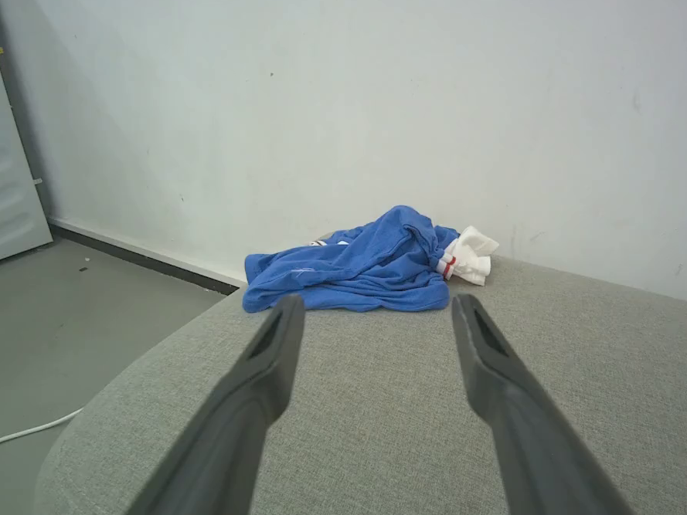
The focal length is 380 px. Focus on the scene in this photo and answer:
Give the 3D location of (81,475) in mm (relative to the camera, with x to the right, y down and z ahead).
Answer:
(-189, 158, 283)

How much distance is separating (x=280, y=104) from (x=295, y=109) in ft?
0.128

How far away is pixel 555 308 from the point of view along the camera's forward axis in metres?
0.392

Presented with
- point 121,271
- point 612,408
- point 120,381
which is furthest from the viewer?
point 121,271

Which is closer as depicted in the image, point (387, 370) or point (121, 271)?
point (387, 370)

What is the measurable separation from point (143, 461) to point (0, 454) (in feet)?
2.167

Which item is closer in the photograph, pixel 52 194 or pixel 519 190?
pixel 519 190

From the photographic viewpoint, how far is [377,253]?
1.416 feet

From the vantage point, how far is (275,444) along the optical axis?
0.273 m

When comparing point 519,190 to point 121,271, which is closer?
point 519,190

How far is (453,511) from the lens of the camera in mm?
219

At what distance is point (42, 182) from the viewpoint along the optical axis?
4.774ft

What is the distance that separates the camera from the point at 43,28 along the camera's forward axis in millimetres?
1113

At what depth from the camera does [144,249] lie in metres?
1.301

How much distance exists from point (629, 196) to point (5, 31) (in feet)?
5.560

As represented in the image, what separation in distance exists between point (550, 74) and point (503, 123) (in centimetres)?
9.6

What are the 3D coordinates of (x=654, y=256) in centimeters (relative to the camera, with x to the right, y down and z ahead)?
(50.7, -0.3, 55.2)

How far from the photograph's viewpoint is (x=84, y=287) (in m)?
1.239

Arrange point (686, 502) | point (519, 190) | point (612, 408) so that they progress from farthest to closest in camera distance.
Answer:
1. point (519, 190)
2. point (612, 408)
3. point (686, 502)

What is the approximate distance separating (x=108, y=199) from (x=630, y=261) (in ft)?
4.645

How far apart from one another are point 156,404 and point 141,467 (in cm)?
5.6

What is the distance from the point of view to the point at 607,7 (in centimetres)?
47.9

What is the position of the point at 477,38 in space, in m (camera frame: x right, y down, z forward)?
(0.208, -0.344, 0.580)
